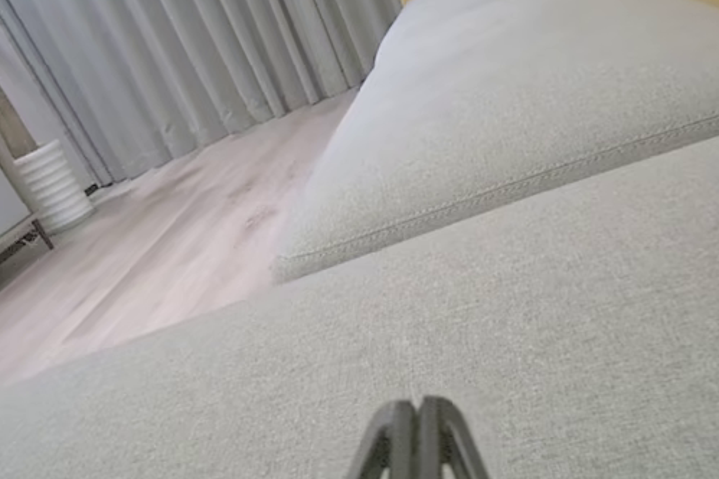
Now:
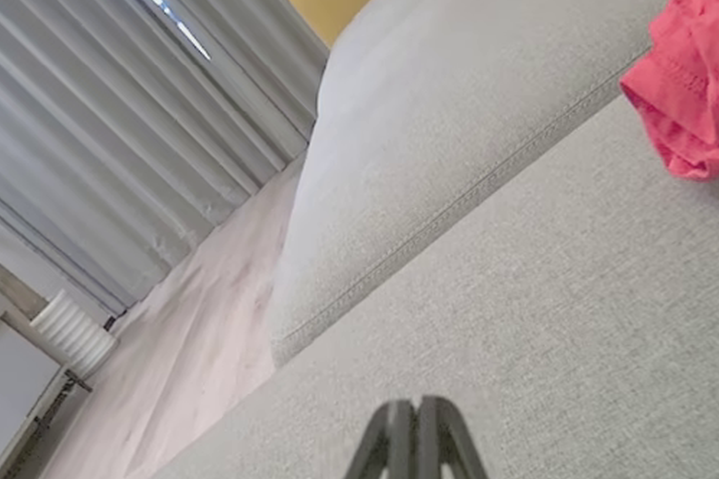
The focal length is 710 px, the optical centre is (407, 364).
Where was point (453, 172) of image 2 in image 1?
[510, 158]
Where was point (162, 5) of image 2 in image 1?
out of view
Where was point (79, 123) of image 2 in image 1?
out of view
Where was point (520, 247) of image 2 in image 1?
[579, 243]
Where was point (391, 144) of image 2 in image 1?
[455, 112]
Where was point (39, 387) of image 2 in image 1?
[1, 227]
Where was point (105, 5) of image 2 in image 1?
out of view
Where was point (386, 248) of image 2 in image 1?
[422, 207]
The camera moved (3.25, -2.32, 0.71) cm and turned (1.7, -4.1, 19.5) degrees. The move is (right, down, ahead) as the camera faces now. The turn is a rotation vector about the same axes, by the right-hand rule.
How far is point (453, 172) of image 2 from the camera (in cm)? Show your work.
Match in image 1: (510, 158)
Lens distortion: small
Corrected for the turn = (510, 158) rotated by (-1.7, 4.1, -19.5) degrees = (489, 147)
Shift in x = 489 − 453 = 36 px
Pixels from centre = 489 − 407 = 82 px
Depth = (focal length × move right − pixels from centre × move ahead) ÷ shift = (710 × 3.25 − 82 × 0.71) ÷ 36 = (2307.5 − 58.22) ÷ 36 = 2249.28 ÷ 36 = 62.5 cm
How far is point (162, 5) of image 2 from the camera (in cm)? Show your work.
Match in image 1: out of view, so can't triangulate
Depth ≈ 326.8 cm
